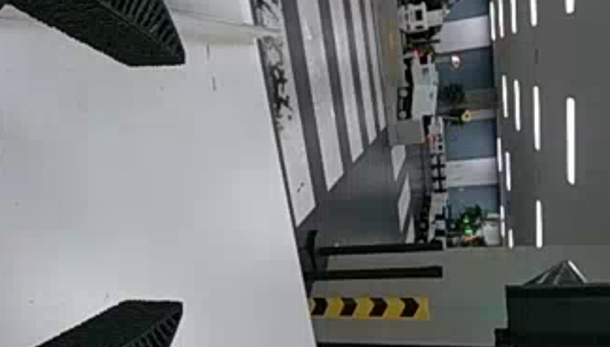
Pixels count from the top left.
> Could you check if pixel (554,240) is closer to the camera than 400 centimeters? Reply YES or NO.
NO.
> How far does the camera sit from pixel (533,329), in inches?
Roughly 58.1 inches from the viewpoint.
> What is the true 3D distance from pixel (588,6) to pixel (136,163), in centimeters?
Best guess: 589.3 centimeters.
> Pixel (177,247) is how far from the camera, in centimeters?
Pixel (177,247) sits about 40.6 centimeters away.
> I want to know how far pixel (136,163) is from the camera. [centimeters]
Maybe 36.6 centimeters.
